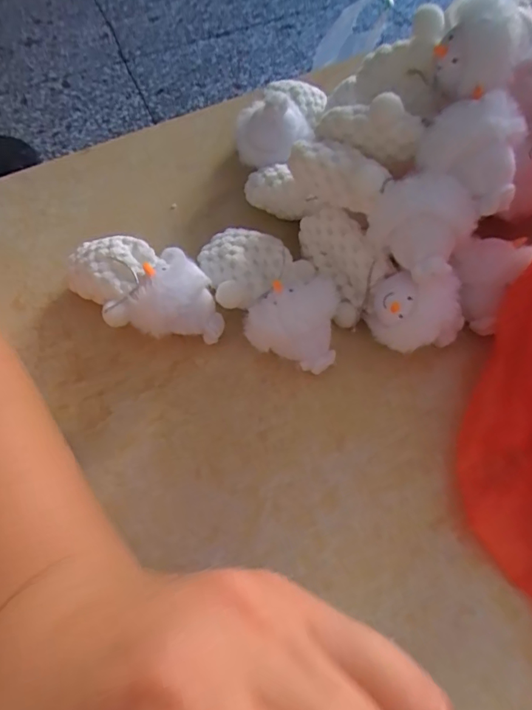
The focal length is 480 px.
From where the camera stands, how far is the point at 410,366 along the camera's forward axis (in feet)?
0.747

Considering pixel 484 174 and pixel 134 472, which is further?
pixel 134 472

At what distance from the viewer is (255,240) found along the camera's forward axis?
0.242m

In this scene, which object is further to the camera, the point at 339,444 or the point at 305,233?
the point at 305,233

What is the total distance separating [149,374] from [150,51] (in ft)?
6.667

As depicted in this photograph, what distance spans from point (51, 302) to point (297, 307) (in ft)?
0.450

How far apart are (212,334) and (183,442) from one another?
0.053 metres

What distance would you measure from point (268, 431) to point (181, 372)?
52mm

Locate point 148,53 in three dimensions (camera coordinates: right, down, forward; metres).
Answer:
(-0.452, -1.160, 1.849)

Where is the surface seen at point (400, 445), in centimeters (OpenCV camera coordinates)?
(5.8, 3.9, 20.8)

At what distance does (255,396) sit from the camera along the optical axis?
0.223 m

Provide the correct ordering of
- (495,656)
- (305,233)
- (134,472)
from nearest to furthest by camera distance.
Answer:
(495,656)
(134,472)
(305,233)

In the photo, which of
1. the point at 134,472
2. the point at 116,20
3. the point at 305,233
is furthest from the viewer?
the point at 116,20

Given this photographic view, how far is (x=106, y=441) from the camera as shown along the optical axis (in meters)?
0.217

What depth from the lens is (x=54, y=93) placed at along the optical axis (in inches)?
69.66

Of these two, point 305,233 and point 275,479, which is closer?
point 275,479

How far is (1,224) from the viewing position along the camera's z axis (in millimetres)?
291

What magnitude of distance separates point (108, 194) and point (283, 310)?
15.7 cm

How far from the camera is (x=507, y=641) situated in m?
0.170

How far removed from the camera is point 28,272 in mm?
271

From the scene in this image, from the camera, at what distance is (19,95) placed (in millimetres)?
1784

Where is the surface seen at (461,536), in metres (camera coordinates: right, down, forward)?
(0.077, 0.071, 0.188)

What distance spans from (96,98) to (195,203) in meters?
1.657
